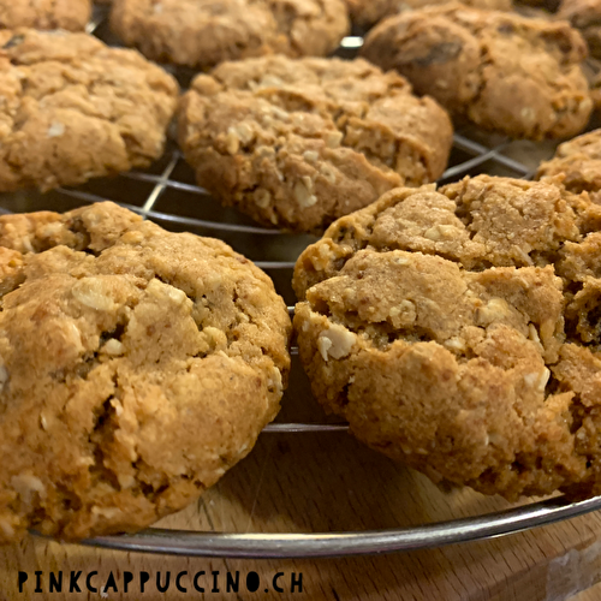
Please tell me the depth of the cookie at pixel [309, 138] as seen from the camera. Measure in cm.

20.6

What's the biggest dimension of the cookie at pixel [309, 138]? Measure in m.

0.068

